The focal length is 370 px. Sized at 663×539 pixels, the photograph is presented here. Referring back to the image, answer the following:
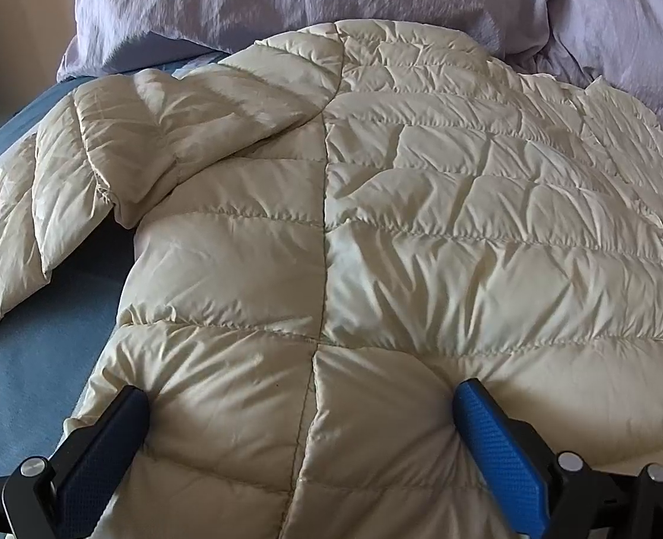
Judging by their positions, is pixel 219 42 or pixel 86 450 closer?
pixel 86 450

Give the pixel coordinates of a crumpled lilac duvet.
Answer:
(659,46)

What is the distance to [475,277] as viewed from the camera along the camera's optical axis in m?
0.11

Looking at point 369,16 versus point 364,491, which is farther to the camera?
point 369,16

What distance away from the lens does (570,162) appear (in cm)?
16.5

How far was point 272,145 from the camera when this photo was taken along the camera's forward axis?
16.5 cm

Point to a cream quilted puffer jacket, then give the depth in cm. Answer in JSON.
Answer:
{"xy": [422, 253], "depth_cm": 11.9}

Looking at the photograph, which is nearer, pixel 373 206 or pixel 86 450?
pixel 86 450

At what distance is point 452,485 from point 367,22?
0.33 metres

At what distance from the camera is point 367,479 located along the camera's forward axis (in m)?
0.08

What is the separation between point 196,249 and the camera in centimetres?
11.7

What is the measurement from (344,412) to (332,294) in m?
0.04

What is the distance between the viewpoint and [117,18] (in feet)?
0.87

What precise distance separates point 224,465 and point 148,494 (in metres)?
0.02

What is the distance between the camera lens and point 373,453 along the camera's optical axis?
81 mm

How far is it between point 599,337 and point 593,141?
186 millimetres

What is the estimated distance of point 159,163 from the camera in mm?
138

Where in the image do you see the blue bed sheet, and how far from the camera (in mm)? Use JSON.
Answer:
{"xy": [6, 372], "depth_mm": 105}

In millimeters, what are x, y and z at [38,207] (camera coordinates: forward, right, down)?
(128, -135, -31)

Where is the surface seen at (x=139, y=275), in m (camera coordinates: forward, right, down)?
(0.115, -0.067, 0.002)
